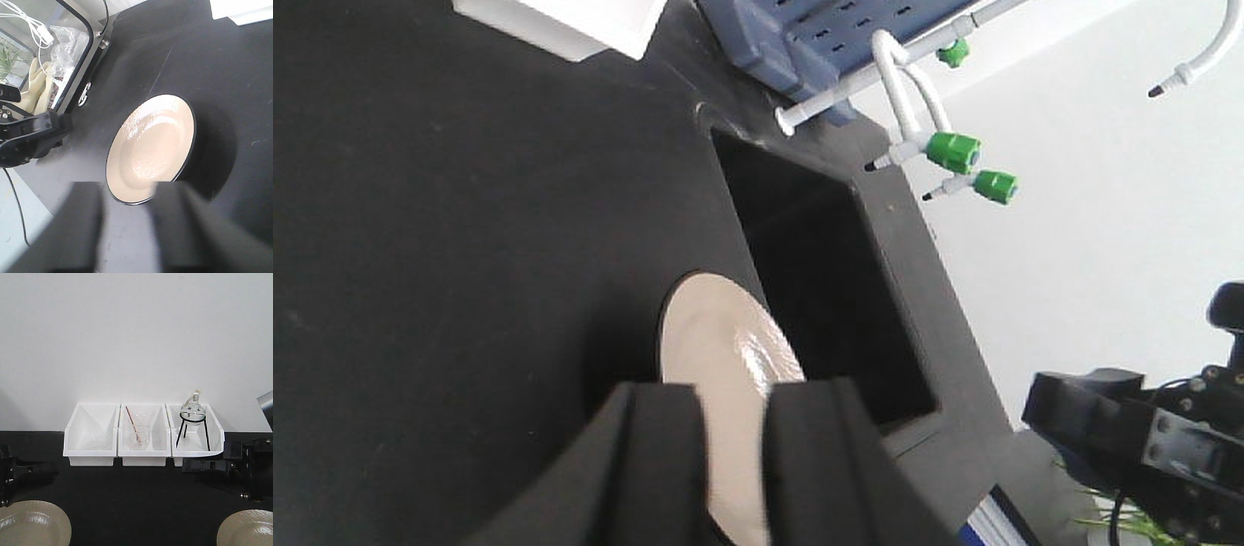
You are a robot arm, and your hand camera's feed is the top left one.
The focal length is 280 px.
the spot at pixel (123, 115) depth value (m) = 0.706
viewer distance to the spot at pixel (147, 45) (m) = 0.789
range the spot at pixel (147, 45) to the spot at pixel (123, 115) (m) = 0.229
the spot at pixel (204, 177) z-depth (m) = 0.447
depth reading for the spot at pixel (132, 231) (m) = 0.500
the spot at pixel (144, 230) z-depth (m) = 0.482
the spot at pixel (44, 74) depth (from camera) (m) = 0.922
